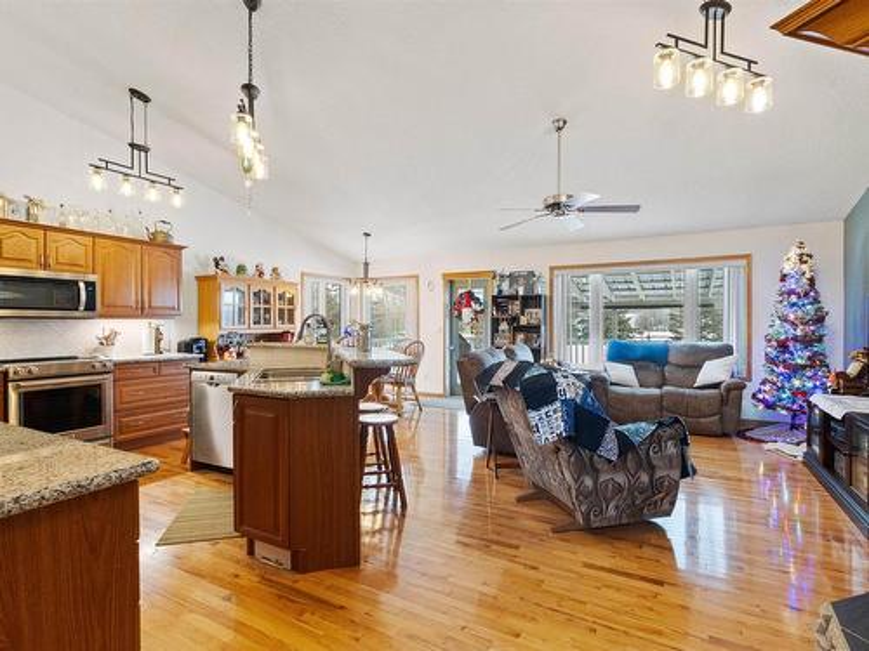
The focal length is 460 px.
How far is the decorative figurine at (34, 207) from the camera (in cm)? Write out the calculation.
Endpoints: (34, 197), (34, 223)
True span ≈ 23.7 cm
Span in the image = 223 − 197 = 26 px
Distance from the camera = focal length × true span ÷ span in the image = 460 × 23.7 ÷ 26 = 419.3 cm
